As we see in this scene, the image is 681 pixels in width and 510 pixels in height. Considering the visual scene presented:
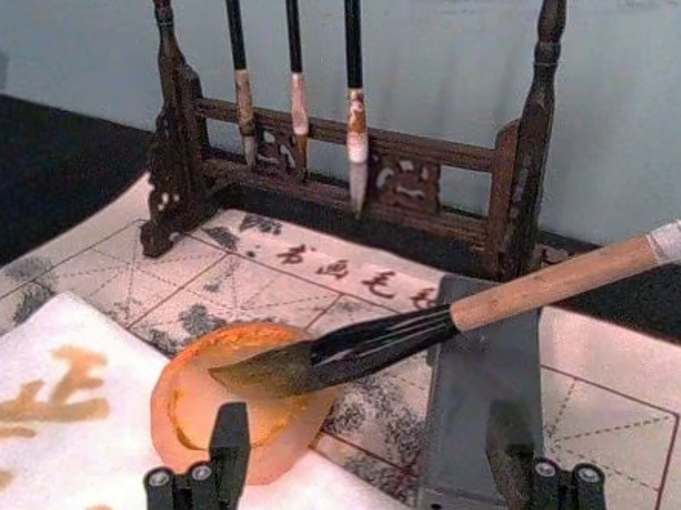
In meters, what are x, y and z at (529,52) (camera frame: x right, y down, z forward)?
(0.128, -0.137, 0.403)

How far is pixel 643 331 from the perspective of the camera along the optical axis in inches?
13.93

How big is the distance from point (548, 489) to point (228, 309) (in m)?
0.287

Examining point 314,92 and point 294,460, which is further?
point 314,92

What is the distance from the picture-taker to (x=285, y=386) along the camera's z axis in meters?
0.295

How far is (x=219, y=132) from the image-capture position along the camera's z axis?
0.600 metres

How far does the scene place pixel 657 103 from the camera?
37.5 cm

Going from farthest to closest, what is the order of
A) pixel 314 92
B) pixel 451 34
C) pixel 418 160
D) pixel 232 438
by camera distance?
1. pixel 314 92
2. pixel 451 34
3. pixel 418 160
4. pixel 232 438

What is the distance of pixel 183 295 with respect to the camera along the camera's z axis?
41.2 cm

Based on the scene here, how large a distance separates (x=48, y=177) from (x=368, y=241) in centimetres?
34.3

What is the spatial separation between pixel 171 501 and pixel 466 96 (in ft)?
1.236

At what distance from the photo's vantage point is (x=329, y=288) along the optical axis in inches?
16.13

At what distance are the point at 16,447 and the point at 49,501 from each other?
0.043 meters

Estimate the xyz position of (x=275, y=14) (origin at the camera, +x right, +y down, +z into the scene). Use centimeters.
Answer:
(-5.5, -20.4, 50.4)

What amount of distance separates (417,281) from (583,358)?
0.115m

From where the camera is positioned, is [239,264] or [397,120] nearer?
[239,264]

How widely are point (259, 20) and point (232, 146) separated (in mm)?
131

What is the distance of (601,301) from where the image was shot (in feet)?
1.256

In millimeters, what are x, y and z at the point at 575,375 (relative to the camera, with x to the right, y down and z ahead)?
(127, 65, 330)

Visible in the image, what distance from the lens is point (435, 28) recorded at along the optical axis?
0.431m

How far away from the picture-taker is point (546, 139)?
0.306 meters

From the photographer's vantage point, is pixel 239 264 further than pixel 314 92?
No

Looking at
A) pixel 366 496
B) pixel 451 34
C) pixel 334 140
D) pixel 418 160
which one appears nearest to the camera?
pixel 366 496
